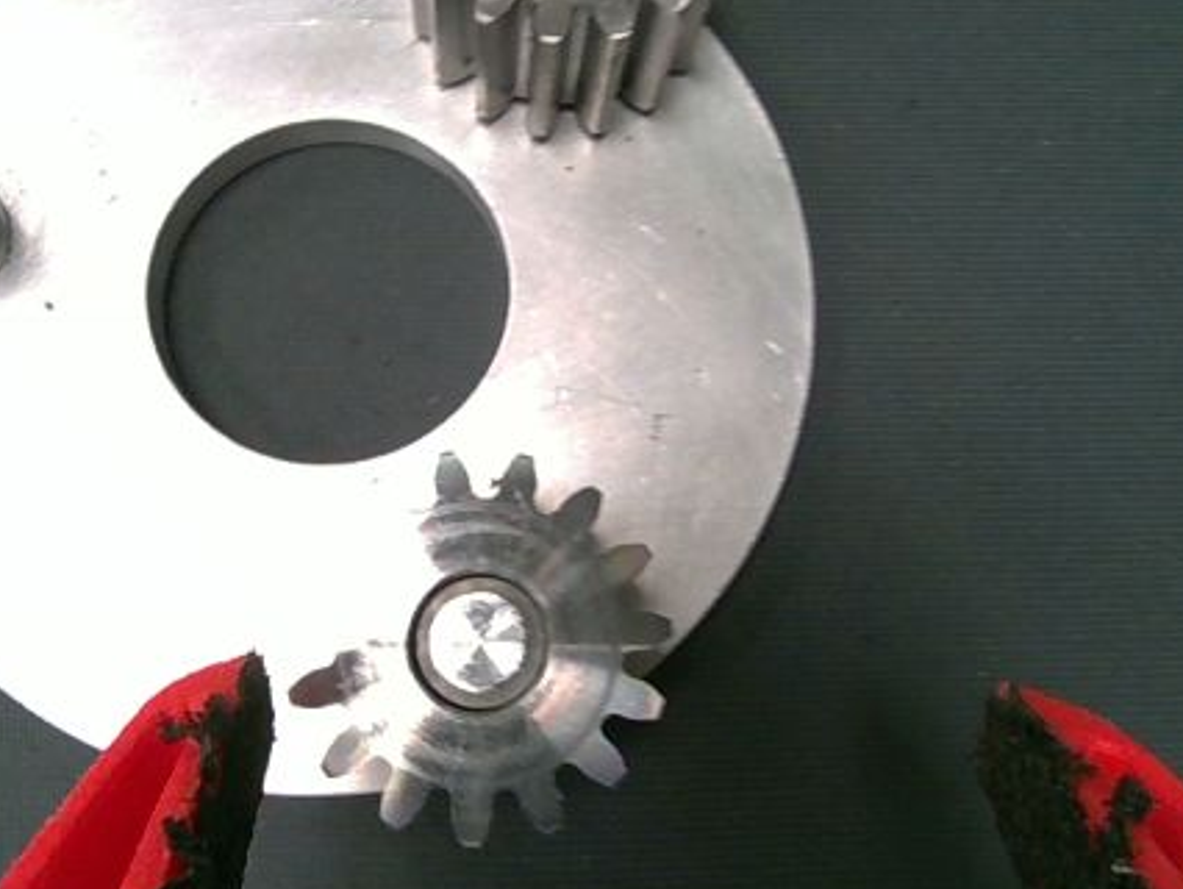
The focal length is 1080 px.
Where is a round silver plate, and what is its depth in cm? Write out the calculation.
Position in the image: (101, 545)
Endpoints: (94, 743), (455, 89)
Size in the image = √((455 − 94)² + (743 − 89)²) = 747 px
Real size ≈ 9.8 cm
Distance from the camera = focal length × real size / size in the image = 1080 × 9.8 / 747 = 14.2 cm
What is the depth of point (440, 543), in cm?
11.9
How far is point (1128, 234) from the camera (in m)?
0.158
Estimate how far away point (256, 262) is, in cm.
15.1
